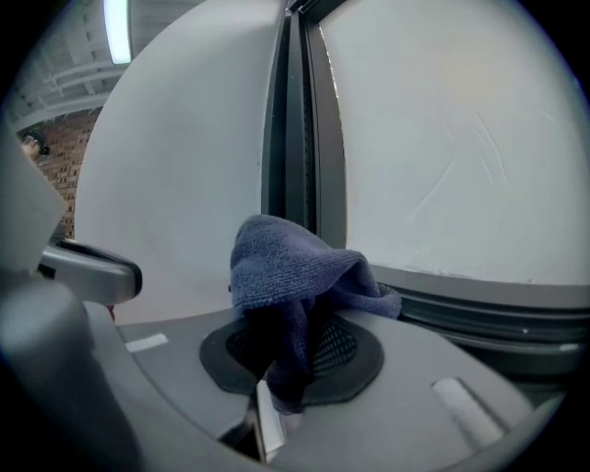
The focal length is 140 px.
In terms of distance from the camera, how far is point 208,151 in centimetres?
17.3

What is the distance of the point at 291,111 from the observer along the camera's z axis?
5.53 inches

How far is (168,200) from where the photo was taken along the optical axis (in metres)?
0.150

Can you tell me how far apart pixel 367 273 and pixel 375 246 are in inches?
3.35

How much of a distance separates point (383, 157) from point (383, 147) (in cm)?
1.2

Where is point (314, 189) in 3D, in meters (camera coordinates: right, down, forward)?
(0.022, -0.043, 0.141)

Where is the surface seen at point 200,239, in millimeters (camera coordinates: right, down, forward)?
(-132, 12, 177)

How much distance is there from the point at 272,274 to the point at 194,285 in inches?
7.26

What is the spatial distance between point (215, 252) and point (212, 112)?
0.735 feet

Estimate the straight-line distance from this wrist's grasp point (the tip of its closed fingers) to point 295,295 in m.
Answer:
0.054

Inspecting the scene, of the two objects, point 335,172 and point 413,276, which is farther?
point 335,172

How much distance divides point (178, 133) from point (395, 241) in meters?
0.316

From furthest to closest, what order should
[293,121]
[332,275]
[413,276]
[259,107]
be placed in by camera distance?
1. [259,107]
2. [293,121]
3. [413,276]
4. [332,275]

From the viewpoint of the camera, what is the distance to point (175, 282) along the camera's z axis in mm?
157

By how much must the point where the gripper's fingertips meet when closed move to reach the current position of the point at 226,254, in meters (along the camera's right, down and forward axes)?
(-0.094, -0.016, 0.090)

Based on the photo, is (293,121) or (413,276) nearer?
(413,276)

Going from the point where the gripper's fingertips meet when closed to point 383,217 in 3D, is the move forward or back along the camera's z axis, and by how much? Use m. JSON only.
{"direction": "forward", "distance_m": 0.032}

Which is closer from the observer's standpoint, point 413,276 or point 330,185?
point 413,276

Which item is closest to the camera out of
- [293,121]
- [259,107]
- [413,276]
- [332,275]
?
[332,275]

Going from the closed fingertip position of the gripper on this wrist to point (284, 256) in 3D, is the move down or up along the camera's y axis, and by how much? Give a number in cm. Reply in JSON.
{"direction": "up", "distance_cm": 4.0}

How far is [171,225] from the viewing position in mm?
154

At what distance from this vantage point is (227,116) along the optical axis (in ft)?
0.588

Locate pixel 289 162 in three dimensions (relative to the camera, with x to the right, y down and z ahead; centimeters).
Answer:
(-0.4, -7.4, 14.3)

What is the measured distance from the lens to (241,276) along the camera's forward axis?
0.067m

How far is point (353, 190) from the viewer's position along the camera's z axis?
6.58 inches

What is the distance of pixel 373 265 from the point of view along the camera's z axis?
0.478 feet

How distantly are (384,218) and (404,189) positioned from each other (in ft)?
0.123
